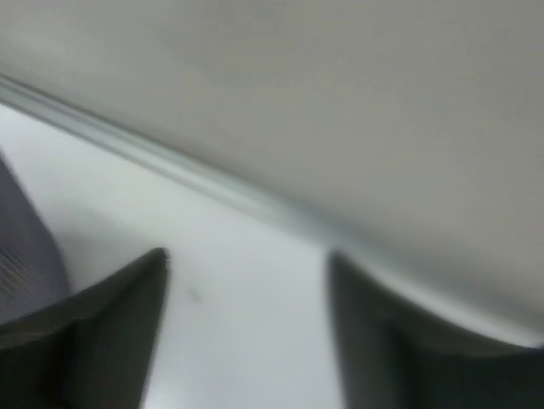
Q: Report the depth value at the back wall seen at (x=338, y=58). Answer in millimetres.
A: 402
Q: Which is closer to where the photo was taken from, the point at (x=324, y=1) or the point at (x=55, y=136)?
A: point at (x=324, y=1)
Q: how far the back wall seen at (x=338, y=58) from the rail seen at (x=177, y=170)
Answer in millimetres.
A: 331
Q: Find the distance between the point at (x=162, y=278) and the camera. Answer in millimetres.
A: 145
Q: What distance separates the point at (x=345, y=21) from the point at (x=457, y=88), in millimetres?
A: 115
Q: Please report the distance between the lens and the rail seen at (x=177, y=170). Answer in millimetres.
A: 644
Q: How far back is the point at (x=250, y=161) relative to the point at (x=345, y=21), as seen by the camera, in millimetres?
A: 241
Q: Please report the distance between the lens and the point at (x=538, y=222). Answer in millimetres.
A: 453
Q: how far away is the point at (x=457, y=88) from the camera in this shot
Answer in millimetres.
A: 371
